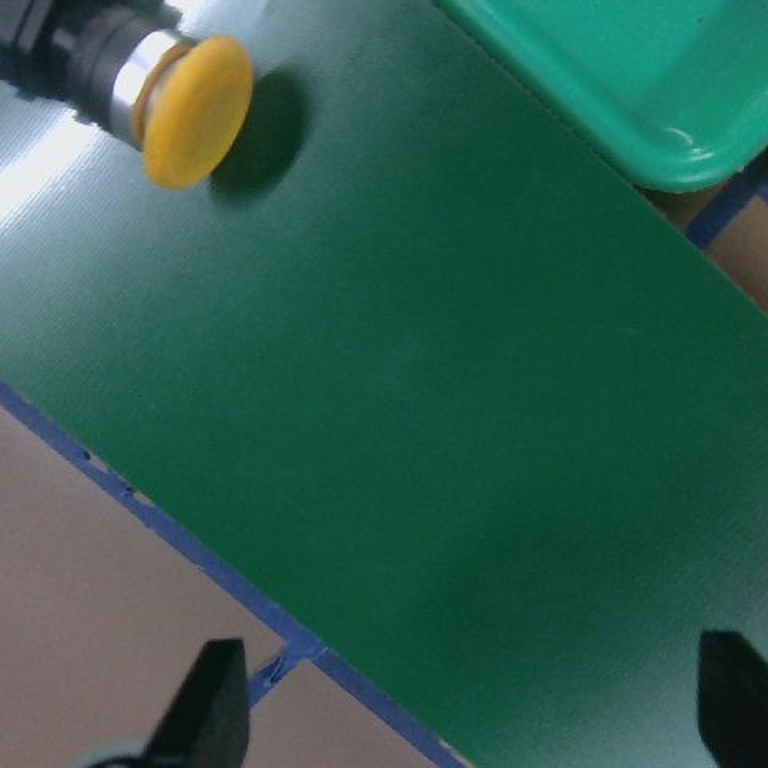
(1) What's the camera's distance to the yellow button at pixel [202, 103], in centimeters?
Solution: It's about 16.5 cm away.
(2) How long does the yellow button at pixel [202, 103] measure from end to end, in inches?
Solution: My estimate is 1.4 in.
